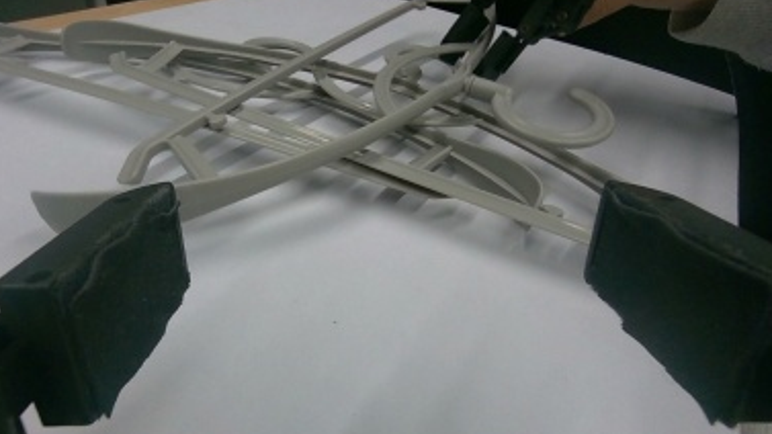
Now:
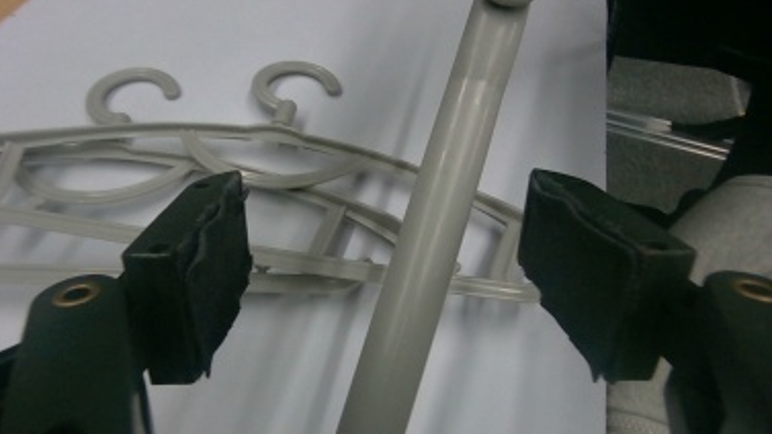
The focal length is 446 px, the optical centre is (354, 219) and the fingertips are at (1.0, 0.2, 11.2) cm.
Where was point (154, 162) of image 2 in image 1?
[281, 85]
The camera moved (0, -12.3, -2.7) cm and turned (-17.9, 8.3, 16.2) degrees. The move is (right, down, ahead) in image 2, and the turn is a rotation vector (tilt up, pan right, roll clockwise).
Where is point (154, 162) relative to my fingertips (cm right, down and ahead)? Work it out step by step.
Match in image 1: (281, 85)
Lens distortion: small
Without the rotation = (281, 85) rotated by (17.9, -8.3, -16.2) degrees = (131, -54)
Parallax in y = -54 - 162 = -216 px
Pixels from centre = -54 - 219 = -273 px
Depth = (focal length * move down - pixels from centre * move ahead) / parallax = (446 * (-12.3) - (-273) * (-2.7)) / (-216) = (-5485.8 - 737.1) / (-216) = -6222.9 / (-216) = 28.8 cm
Right of the camera = (x - centre x) * depth / focal length = (154 - 354) * 28.8 / 446 = -12.9 cm
Down from the camera = (y - centre y) * depth / focal length = (162 - 219) * 28.8 / 446 = -3.7 cm
Offset = (right, down, depth) - fingertips = (-12.9, -3.7, 28.8) - (1.0, 0.2, 11.2) = (-13.9, -3.9, 17.6) cm
Would the fingertips close on that exact spot? no
